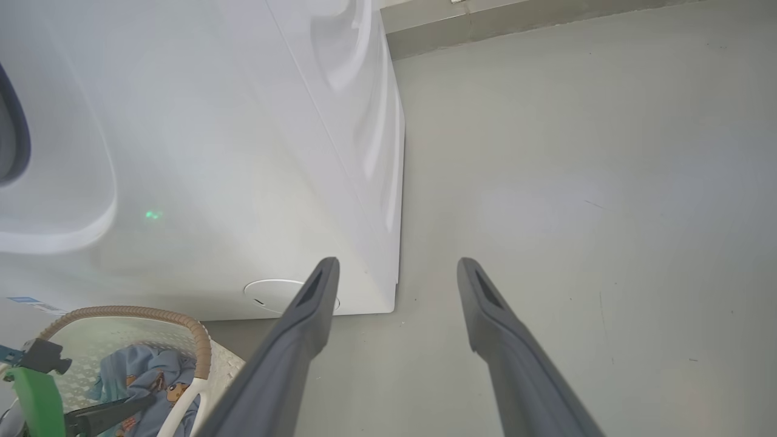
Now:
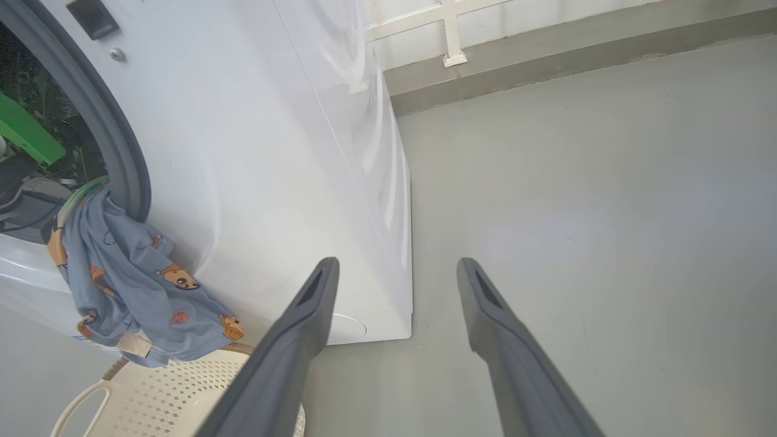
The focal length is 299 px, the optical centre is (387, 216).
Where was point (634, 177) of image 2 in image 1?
[669, 135]
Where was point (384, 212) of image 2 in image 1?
[364, 158]
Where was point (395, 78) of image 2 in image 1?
[393, 13]
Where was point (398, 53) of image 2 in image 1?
out of view
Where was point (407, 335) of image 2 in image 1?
[389, 309]
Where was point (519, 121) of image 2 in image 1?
[535, 67]
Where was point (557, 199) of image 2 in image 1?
[576, 158]
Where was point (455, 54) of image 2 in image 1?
out of view
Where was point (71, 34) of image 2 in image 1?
out of view
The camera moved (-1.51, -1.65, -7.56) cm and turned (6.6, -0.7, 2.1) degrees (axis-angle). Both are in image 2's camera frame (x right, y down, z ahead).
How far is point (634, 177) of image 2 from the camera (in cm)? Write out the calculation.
In image 1: (669, 135)
Lens distortion: too large to triangulate
Depth ≈ 48.1 cm
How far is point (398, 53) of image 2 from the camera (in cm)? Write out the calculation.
In image 1: out of view, so can't triangulate
Depth ≈ 83.2 cm
